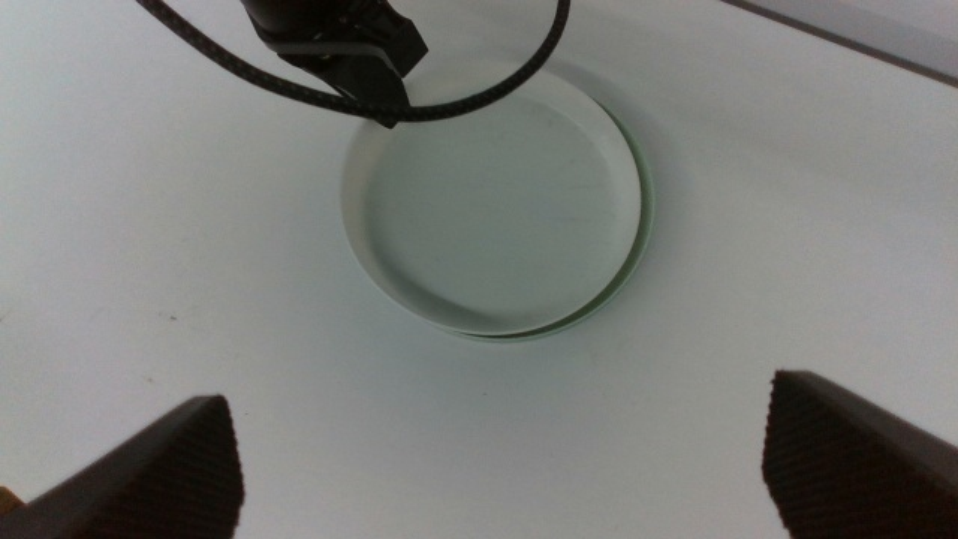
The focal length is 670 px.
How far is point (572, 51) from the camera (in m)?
0.484
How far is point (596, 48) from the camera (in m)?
0.483
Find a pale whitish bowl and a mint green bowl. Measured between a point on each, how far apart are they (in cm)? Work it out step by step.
Pale whitish bowl: at (503, 202), depth ≈ 44.3 cm
Mint green bowl: at (639, 246), depth ≈ 41.9 cm
Difference in the image plane ≈ 8.8 cm
Depth difference = 44.3 - 41.9 = 2.4 cm
Total distance = √(difference in the image plane² + depth difference²) = √(8.8² + 2.4²) = 9.1 cm
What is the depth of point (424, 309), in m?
0.415
